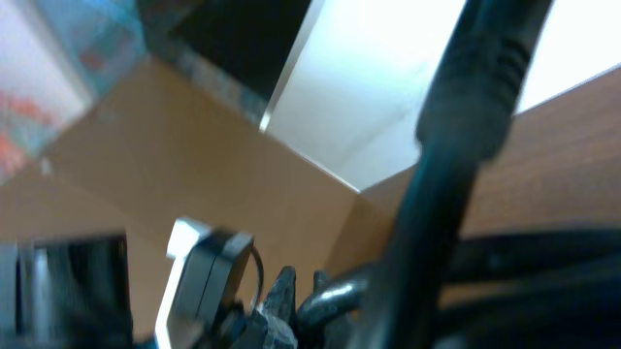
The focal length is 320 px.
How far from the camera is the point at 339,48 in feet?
1.896

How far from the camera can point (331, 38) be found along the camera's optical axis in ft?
1.853

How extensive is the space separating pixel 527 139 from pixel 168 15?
0.944 m

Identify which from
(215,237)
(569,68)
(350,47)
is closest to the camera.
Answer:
(215,237)

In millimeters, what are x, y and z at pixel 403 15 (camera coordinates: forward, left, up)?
(467, -142, 235)

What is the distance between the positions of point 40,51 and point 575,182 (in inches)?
94.87

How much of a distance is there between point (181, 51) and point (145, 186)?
43.7 cm

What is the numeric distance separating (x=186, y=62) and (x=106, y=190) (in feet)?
1.411

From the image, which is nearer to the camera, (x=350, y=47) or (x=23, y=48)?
(x=350, y=47)

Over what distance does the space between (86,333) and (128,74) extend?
0.882 m

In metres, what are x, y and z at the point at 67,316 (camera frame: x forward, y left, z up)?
(0.177, 0.137, -0.082)

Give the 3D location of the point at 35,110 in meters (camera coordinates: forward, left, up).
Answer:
(1.851, 1.617, 0.375)

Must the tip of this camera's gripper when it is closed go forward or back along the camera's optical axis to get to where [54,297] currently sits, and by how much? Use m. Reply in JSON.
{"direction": "forward", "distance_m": 0.082}

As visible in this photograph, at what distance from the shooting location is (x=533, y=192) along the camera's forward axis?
0.392m

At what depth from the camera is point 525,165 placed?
1.417 feet

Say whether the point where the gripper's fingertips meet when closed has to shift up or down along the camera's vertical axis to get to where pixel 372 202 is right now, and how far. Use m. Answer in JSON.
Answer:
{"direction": "down", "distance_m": 0.044}

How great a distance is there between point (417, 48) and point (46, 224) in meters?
0.857

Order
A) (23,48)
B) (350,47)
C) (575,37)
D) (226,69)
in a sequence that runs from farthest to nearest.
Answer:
1. (23,48)
2. (226,69)
3. (350,47)
4. (575,37)

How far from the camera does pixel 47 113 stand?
1866 millimetres

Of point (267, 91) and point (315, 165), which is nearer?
point (267, 91)

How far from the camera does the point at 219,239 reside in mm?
176

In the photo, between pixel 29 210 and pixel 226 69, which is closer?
pixel 29 210

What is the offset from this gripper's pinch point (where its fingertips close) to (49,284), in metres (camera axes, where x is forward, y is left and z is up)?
(0.082, 0.146, -0.028)

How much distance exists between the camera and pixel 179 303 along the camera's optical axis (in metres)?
0.166

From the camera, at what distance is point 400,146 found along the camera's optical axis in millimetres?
720

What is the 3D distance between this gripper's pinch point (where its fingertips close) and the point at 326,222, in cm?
85.5

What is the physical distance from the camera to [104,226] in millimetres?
744
